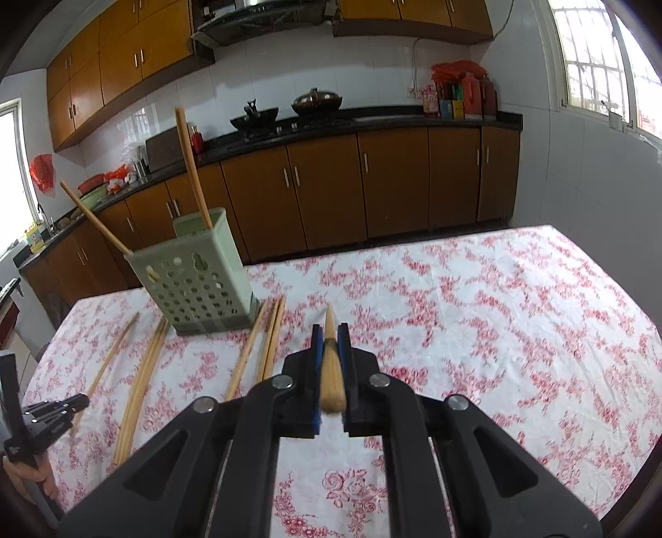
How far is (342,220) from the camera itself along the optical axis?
1.466 metres

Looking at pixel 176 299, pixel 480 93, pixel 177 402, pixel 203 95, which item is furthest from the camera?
pixel 203 95

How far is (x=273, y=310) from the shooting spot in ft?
1.063

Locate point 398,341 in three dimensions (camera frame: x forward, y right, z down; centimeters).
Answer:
(26.2, 7.4, 7.8)

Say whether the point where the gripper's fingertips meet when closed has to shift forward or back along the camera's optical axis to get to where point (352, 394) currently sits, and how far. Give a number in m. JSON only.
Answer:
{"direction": "back", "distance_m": 0.058}

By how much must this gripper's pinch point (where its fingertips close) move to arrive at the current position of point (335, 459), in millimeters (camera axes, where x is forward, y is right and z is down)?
(37, 4, 119)

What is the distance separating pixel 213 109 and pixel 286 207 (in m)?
1.030

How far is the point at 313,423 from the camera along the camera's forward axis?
0.063 m

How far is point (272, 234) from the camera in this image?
57.94 inches

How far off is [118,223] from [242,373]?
5.742 ft

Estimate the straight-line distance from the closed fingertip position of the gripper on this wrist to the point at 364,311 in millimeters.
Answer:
182

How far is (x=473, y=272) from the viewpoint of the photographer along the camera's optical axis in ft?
1.100

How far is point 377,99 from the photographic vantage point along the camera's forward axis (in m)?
1.522

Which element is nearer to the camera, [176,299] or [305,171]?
[176,299]

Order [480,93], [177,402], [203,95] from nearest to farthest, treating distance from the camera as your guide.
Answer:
[177,402] → [480,93] → [203,95]

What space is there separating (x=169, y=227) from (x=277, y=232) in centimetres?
71.2

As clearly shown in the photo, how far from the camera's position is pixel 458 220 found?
151.7 cm

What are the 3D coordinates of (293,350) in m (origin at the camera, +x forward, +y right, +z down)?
(0.272, -0.041, 0.089)

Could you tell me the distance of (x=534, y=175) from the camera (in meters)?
1.171

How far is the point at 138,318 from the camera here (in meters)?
0.344

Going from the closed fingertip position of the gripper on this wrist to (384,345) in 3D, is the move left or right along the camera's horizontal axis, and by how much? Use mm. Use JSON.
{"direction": "right", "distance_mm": 58}

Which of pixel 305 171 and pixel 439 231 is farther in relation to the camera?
pixel 439 231

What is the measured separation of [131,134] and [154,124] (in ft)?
0.871

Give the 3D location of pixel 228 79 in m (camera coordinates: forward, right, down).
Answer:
(1.333, -0.730, -1.364)

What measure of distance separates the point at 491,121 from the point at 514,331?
1642mm

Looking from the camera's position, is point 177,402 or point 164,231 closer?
point 177,402

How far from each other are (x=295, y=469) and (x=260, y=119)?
1528mm
